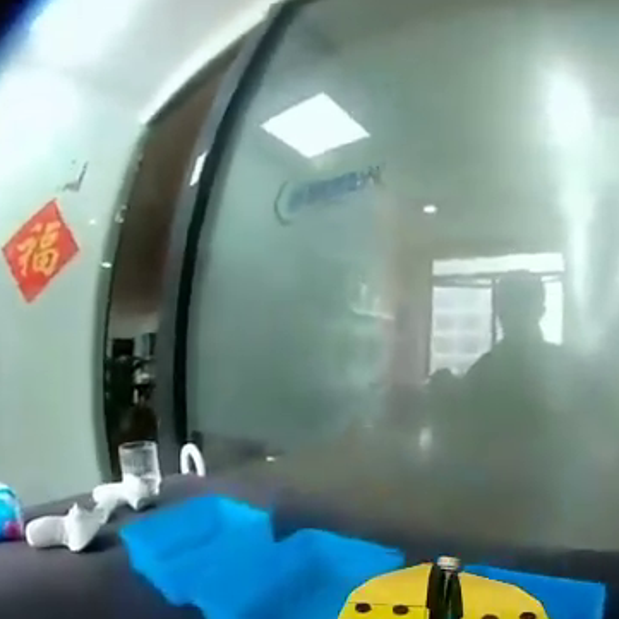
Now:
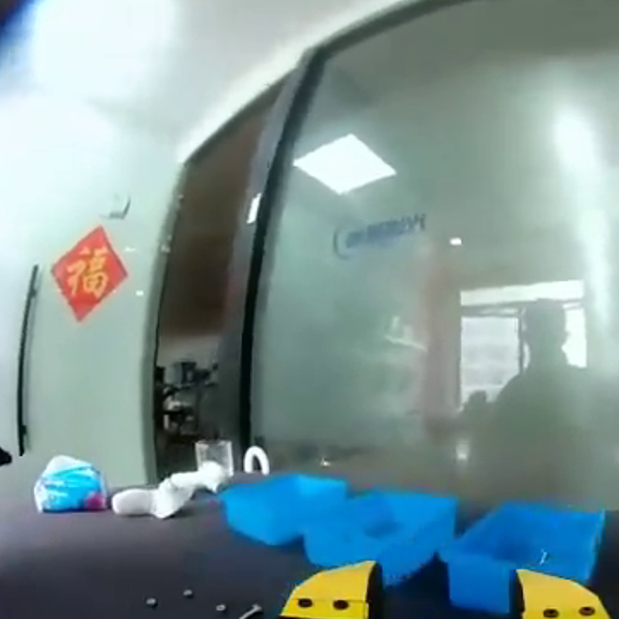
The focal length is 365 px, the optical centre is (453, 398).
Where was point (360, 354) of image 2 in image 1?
[301, 337]
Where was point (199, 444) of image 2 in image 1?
[124, 449]
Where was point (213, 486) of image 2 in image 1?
[134, 502]
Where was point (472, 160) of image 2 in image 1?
[447, 103]
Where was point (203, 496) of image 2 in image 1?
[123, 515]
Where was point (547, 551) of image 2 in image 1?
hidden
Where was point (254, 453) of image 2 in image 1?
[189, 452]
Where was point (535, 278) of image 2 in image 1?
[513, 248]
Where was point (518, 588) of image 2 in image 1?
on the gripper
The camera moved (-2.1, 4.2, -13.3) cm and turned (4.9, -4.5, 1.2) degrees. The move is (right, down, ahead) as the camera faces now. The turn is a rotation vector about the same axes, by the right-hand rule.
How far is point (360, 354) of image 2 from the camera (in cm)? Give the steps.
Match in image 1: (301, 337)
Lens distortion: too large to triangulate
Depth ~ 70.5 cm
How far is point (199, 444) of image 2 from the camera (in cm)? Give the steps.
Match in image 1: (124, 449)
Lens distortion: too large to triangulate
Depth ~ 61.3 cm
